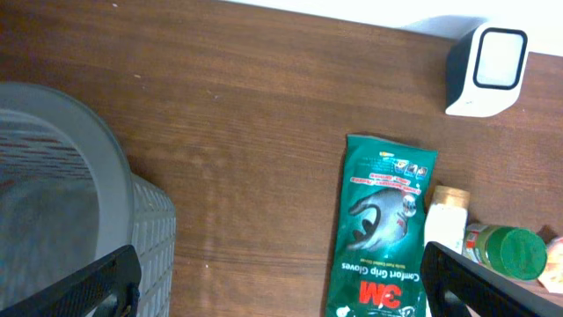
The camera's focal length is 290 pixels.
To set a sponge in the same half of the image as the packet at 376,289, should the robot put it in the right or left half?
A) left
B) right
B) right
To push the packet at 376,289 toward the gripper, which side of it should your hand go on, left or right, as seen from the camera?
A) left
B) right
B) right
